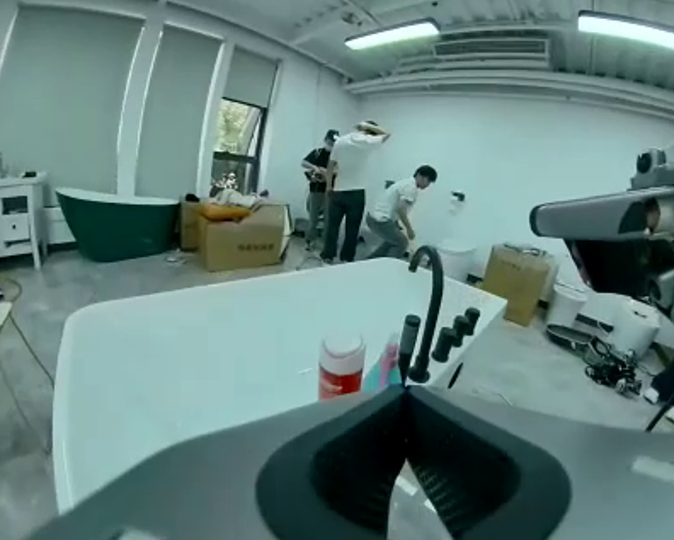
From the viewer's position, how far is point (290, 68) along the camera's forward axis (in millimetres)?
3069

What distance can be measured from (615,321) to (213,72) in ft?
17.356

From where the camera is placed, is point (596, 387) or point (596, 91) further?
point (596, 91)

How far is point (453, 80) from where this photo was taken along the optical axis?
2.437 metres

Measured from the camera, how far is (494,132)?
2.536 metres

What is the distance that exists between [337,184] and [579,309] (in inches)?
106.58

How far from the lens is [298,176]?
376.1 cm

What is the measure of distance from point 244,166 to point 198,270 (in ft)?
6.228

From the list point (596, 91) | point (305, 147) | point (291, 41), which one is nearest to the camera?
point (596, 91)

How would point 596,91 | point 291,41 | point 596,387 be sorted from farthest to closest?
point 291,41, point 596,91, point 596,387

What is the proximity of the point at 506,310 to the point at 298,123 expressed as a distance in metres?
3.585

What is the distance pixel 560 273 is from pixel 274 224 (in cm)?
305.2

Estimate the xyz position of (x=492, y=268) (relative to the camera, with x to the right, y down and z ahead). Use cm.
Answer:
(145.5, -1.7, 212.0)

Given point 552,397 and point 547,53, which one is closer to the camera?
point 552,397

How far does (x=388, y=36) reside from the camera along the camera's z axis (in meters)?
2.009

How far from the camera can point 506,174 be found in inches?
99.32

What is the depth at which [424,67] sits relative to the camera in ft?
8.874

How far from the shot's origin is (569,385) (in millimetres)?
1146

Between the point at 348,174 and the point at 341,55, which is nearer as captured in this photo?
the point at 348,174

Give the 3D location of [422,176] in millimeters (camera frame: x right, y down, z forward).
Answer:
(833, -953, 2383)

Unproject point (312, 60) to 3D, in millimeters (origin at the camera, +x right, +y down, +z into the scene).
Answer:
(-496, -2984, 3165)

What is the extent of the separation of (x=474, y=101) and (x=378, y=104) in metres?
1.573

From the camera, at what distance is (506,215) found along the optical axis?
259.9 cm
